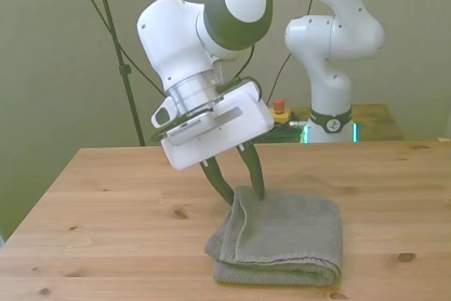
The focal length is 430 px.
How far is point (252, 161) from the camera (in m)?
0.69
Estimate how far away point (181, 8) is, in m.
0.66
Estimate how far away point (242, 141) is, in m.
0.68
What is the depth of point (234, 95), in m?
0.65
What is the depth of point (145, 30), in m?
0.64
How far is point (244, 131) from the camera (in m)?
0.66
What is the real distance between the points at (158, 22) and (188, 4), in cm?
7.0
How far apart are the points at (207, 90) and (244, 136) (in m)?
0.09
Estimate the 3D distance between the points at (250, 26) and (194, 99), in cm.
13.9
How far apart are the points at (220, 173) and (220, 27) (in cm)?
24.5
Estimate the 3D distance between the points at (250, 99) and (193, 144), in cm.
13.3
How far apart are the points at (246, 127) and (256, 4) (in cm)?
17.7
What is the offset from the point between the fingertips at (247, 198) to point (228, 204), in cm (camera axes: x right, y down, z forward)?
-3.2, 0.9, 0.4
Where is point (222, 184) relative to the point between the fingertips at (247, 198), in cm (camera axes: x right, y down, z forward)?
-4.3, -2.4, 0.3
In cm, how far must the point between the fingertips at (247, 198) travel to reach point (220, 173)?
6.4
